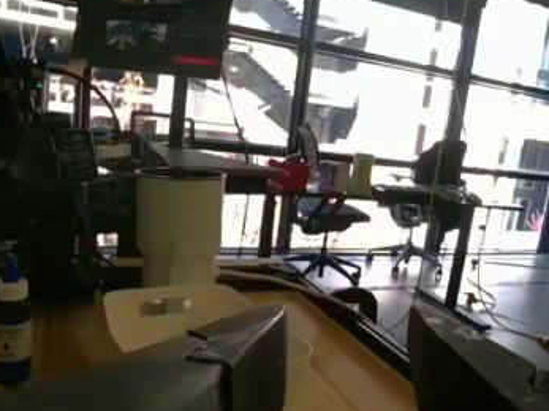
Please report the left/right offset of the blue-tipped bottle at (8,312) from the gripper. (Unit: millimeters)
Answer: It comes to 276 millimeters to the left.
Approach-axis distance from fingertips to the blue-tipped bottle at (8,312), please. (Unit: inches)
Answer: I'd say 12.0 inches.
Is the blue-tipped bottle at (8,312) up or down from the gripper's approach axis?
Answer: Go down.
